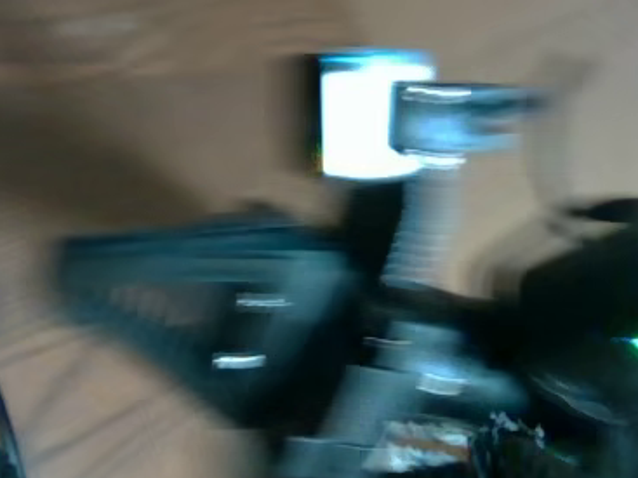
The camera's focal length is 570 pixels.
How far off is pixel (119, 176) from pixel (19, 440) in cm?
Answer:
~20.8 cm.
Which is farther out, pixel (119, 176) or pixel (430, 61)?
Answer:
Pixel (430, 61).
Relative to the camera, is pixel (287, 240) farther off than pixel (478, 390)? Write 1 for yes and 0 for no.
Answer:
0
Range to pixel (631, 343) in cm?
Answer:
~18.4 cm.
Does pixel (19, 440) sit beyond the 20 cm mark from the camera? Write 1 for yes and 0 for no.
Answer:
1
